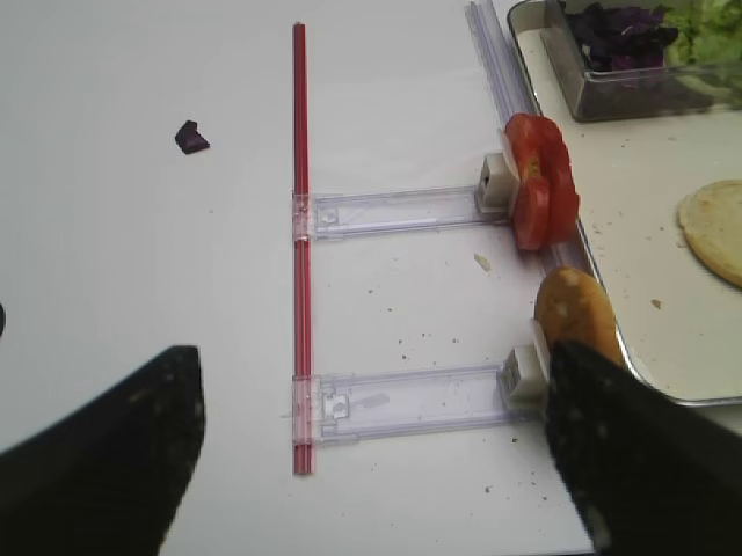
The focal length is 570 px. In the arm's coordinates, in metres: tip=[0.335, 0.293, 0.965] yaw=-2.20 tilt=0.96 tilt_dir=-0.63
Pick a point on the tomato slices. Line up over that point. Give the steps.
Tomato slices: pixel (542, 178)
Where the gripper would land: (371, 527)
Gap right in the picture ≈ 0.105 m
Gap up in the picture ≈ 0.185 m
Picture right, in the arm's axes = (cos(yaw), sin(yaw)) = (cos(-2.20), sin(-2.20)) = (-0.589, -0.808)
Picture up, in the arm's axes = (-sin(yaw), cos(yaw)) = (0.808, -0.589)
Move = gap right × picture right + gap up × picture up = 0.105 × (-0.589, -0.808) + 0.185 × (0.808, -0.589) = (0.088, -0.194) m
Goal = tip + move = (0.335, 0.293) + (0.088, -0.194) = (0.423, 0.099) m
Length of the move = √(0.088² + (-0.194)²) = 0.213 m
Lined up before the move (within 0.02 m)? 0.213 ≥ 0.02, so no
